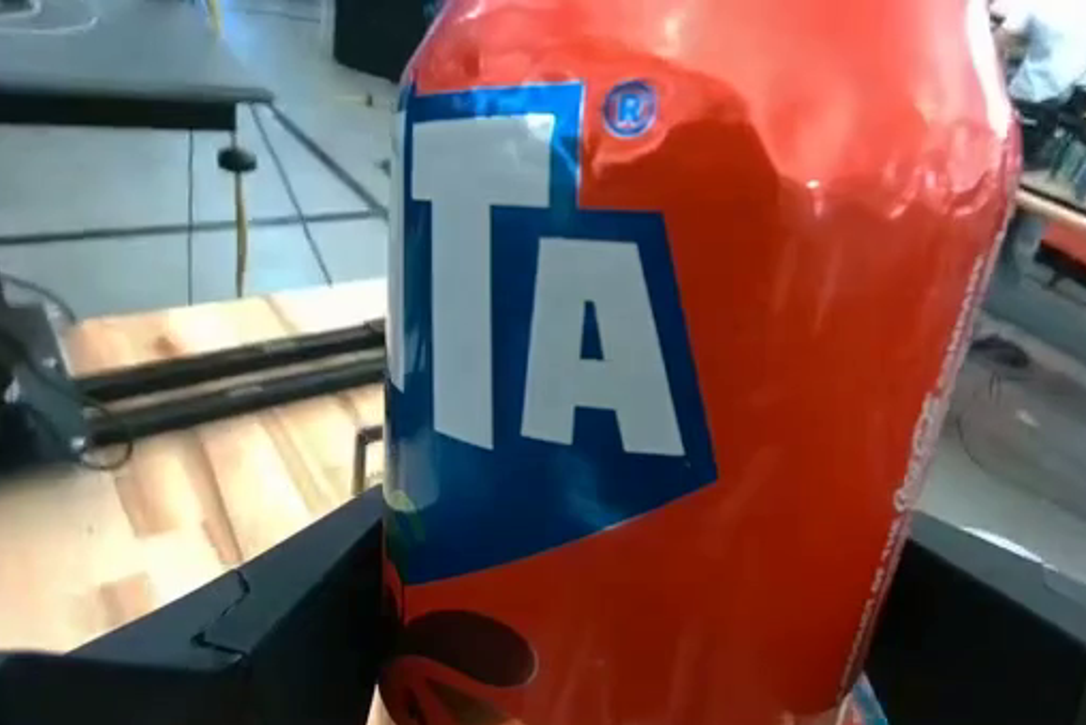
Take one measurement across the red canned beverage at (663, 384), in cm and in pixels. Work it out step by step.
True size ≈ 5.6 cm
Opposite edges: (387, 379), (949, 390)
Apparent size = √((949 - 387)² + (390 - 379)²) = 562 px
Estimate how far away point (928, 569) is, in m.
0.08
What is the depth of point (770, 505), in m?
0.06
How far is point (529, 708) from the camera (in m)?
0.07
